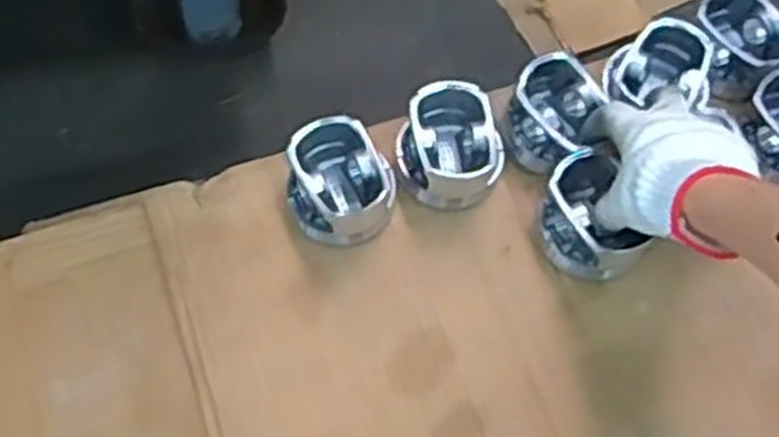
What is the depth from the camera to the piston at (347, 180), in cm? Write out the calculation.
Edge pixels: (342, 115), (342, 247)
Physical span parallel to the image plane ≈ 9.2 cm
Span in pixels = 247 - 115 = 132 px
Focal length ≈ 910 px
Depth = focal length · physical span / span in pixels = 910 · 9.2 / 132 = 63.4 cm
